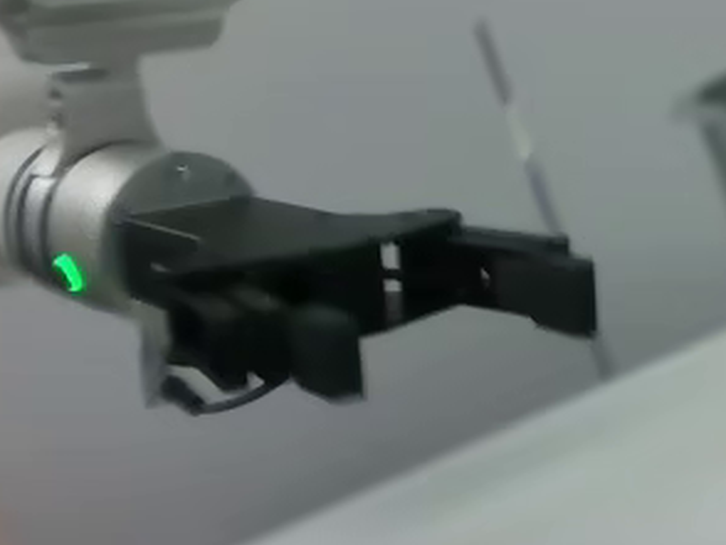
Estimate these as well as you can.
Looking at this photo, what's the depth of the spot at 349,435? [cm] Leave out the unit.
98.6
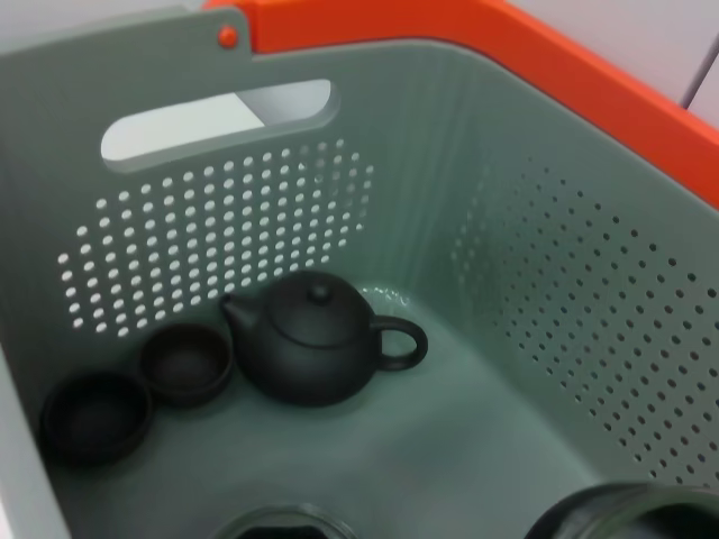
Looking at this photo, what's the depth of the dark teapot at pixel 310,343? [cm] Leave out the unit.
34.4
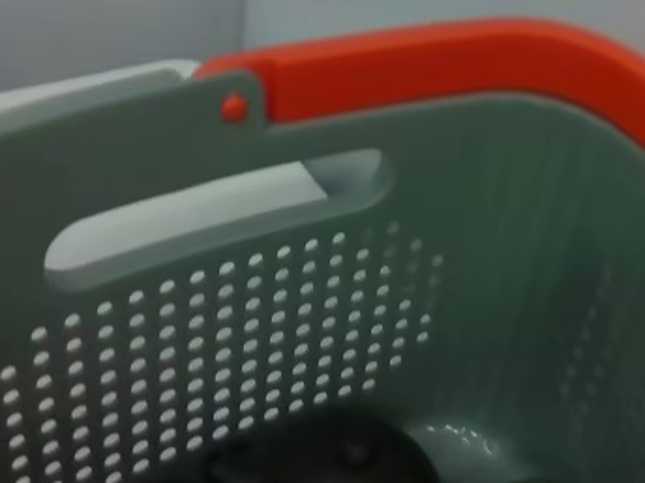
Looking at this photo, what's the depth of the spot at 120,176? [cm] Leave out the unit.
33.2
